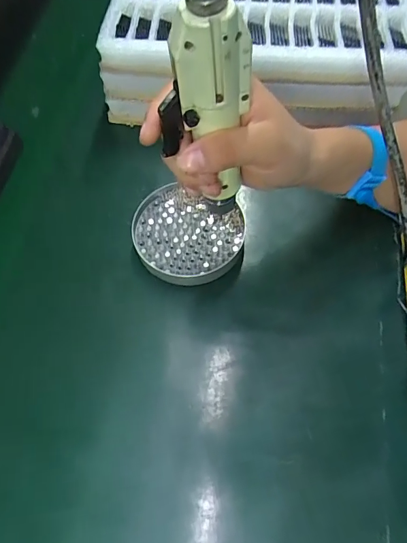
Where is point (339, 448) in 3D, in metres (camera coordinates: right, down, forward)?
(0.112, 0.146, 0.339)

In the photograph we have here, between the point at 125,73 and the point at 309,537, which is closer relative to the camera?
the point at 309,537

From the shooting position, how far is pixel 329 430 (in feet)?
1.131

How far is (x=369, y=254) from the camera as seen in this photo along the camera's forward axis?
0.439 metres

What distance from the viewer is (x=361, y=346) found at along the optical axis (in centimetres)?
37.3

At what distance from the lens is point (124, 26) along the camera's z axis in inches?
18.69

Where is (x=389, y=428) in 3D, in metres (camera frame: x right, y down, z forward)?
(0.156, 0.131, 0.345)

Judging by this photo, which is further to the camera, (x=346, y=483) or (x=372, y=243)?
(x=372, y=243)

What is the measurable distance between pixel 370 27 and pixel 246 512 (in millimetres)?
346

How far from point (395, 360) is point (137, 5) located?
440 millimetres

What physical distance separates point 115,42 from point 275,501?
0.460 metres

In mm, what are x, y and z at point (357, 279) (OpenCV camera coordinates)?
(159, 8, 426)

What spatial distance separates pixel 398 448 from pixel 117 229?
1.181 feet

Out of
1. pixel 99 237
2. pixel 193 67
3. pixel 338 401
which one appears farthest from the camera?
pixel 99 237

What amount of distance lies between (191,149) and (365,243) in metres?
0.265

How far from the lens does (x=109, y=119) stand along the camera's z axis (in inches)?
20.29

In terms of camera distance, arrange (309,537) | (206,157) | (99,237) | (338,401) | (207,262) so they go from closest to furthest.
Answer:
(206,157), (309,537), (338,401), (207,262), (99,237)

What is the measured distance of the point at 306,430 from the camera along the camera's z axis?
34.6 cm

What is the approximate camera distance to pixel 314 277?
43.7 cm

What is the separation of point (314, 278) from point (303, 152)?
0.176m

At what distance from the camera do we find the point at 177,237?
425 millimetres

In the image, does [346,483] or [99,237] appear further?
[99,237]

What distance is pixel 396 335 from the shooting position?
375 mm
